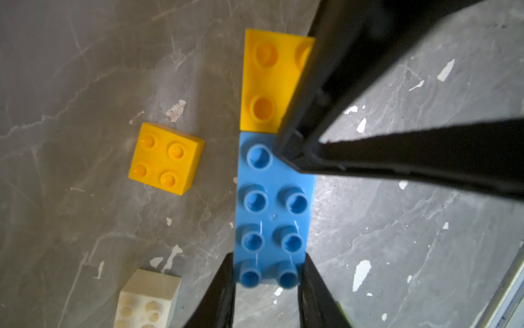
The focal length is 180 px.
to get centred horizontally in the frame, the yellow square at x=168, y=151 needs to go right.
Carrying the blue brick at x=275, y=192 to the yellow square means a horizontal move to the left in the frame.
